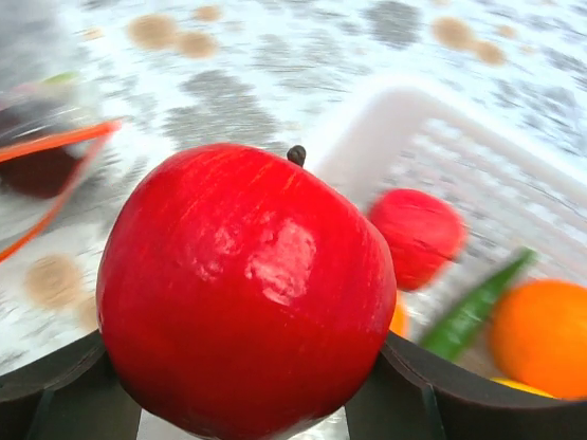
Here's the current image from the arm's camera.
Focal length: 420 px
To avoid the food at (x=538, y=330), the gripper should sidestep left.
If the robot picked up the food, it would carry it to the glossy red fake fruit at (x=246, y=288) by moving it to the left in the frame.
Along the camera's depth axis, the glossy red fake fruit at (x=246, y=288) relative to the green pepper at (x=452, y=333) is closer.
